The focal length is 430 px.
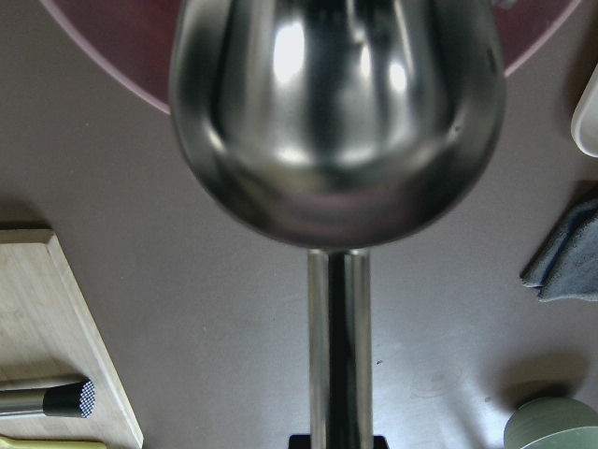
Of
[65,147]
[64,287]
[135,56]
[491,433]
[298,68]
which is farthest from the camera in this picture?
[491,433]

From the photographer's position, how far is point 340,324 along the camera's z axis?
98mm

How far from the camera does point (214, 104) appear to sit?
9.7cm

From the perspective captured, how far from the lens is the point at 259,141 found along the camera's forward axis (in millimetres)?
96

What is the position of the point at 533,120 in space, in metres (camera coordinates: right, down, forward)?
(0.159, -0.070, 0.293)

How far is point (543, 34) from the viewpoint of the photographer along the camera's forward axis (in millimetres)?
159

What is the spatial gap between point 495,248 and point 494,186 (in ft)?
0.226

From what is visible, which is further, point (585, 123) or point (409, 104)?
point (585, 123)

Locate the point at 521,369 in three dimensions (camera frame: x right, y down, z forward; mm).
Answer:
(262, 173, 510)

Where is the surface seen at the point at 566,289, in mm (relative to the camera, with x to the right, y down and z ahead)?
(248, 62, 401)

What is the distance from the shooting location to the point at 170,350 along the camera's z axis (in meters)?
0.414

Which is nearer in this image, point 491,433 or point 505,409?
point 505,409

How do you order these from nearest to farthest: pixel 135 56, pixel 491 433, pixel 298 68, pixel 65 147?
pixel 298 68 → pixel 135 56 → pixel 65 147 → pixel 491 433

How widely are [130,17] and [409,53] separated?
12.7cm

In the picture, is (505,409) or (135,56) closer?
(135,56)

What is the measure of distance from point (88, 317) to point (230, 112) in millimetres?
330

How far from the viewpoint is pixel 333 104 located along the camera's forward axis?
0.091 meters

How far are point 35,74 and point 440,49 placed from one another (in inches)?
9.25

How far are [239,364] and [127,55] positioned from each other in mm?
348

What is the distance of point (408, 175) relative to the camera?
9.9 cm

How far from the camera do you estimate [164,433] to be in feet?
1.702

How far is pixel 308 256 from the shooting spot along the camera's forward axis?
10.6 centimetres

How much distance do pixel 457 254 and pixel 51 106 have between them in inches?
12.55
